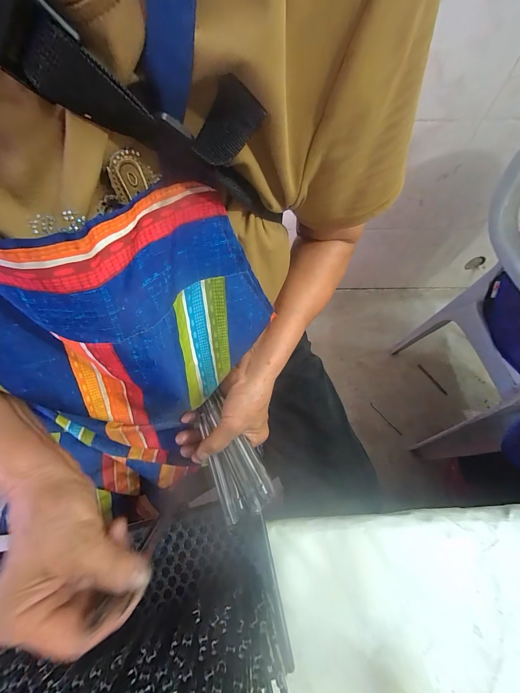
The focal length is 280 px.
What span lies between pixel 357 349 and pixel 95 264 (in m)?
1.04

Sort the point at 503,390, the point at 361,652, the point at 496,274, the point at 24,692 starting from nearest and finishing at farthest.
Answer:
the point at 24,692, the point at 361,652, the point at 503,390, the point at 496,274

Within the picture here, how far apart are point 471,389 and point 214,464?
1111 millimetres

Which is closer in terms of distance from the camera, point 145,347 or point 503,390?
point 145,347

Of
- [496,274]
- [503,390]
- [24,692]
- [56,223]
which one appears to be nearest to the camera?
[56,223]

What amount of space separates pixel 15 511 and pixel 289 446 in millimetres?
311

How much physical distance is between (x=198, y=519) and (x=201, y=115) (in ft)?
1.10

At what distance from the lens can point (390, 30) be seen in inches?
5.49

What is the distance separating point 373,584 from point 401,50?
1.595ft

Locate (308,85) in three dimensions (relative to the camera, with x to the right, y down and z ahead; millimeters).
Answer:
(27, -143, 153)

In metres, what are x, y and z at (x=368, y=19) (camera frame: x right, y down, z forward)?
(0.052, -0.155, 0.133)

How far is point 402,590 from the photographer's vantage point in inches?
13.05

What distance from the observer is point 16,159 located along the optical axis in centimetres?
12.5

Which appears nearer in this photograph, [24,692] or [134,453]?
[24,692]

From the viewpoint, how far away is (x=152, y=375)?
224 millimetres

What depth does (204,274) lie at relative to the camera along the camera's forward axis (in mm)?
208

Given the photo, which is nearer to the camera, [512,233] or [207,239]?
[207,239]

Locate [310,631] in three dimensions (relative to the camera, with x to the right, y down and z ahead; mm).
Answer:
(55, 316, 309)

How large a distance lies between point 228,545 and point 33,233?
305mm

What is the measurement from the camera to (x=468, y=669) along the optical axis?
0.975 feet

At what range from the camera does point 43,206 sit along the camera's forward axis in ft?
0.45

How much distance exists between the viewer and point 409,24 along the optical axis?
0.472 ft

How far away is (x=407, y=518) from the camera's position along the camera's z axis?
1.186ft
